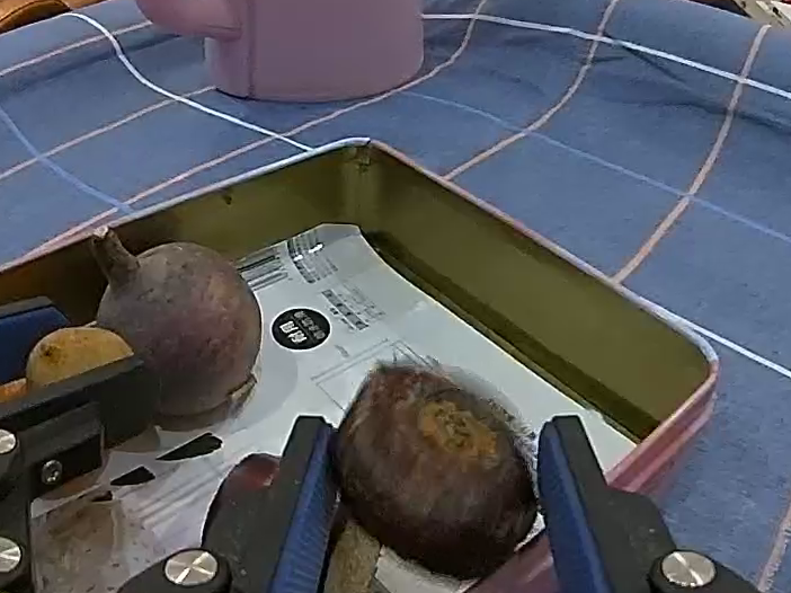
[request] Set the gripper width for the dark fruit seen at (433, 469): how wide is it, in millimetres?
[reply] About 35 millimetres across.
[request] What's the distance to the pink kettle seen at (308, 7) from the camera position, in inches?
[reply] Approximately 13.8 inches.
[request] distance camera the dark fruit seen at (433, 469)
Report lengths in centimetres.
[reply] The dark fruit seen at (433, 469) sits about 10.4 centimetres away.
